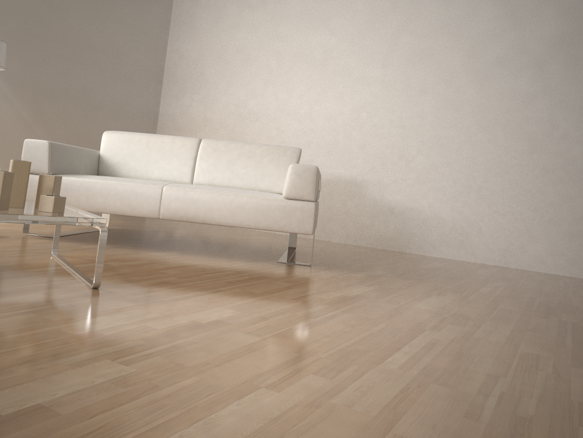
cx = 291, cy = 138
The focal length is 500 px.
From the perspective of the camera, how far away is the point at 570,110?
150 inches

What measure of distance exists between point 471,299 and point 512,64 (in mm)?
2411

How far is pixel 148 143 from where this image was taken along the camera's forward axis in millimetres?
3585

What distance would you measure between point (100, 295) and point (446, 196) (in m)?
3.14

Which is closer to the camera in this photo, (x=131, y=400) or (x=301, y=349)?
(x=131, y=400)

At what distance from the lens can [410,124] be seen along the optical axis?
4.41 m

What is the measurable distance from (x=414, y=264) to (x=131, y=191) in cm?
196

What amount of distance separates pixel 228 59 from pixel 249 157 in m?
2.29

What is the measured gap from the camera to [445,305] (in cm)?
212

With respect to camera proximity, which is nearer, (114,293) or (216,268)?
(114,293)

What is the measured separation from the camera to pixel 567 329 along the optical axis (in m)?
1.88

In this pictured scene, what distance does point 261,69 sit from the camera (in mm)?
5276

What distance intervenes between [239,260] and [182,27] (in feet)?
12.5

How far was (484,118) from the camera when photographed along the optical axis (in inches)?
162

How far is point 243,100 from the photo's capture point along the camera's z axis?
17.5ft

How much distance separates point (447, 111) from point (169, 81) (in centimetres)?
325

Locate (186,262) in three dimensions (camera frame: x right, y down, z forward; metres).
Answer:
(-0.55, 0.64, 2.59)

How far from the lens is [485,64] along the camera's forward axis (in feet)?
13.7

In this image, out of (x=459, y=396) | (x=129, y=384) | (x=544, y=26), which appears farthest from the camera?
(x=544, y=26)

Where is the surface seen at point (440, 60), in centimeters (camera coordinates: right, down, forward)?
(130, -68, 435)

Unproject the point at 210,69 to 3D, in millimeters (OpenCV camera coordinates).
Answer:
(-916, -786, 5626)

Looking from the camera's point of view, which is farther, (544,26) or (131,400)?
(544,26)

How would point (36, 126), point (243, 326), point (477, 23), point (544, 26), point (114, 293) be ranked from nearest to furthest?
1. point (243, 326)
2. point (114, 293)
3. point (544, 26)
4. point (477, 23)
5. point (36, 126)
